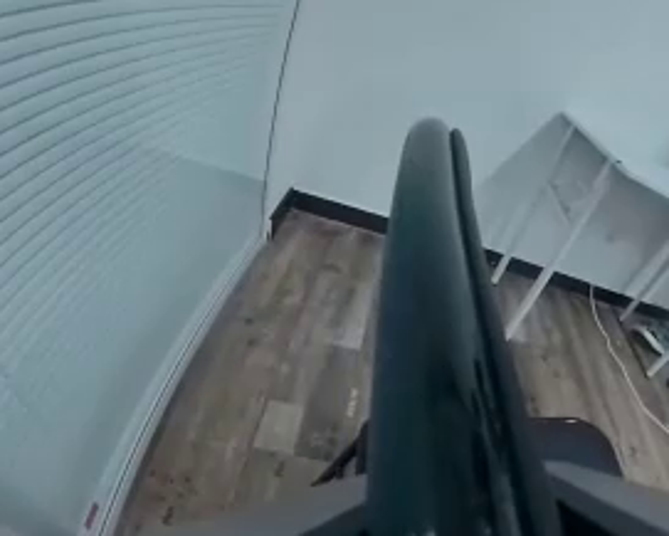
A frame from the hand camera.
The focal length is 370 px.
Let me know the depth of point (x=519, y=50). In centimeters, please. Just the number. 99.5
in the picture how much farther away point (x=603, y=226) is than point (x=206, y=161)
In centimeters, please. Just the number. 42.4
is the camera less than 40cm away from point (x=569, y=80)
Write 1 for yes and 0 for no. 0
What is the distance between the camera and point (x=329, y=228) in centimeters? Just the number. 153.0
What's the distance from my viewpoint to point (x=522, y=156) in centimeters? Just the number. 119.3
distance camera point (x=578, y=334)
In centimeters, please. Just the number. 123.3
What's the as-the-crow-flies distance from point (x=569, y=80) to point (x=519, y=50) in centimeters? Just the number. 19.7
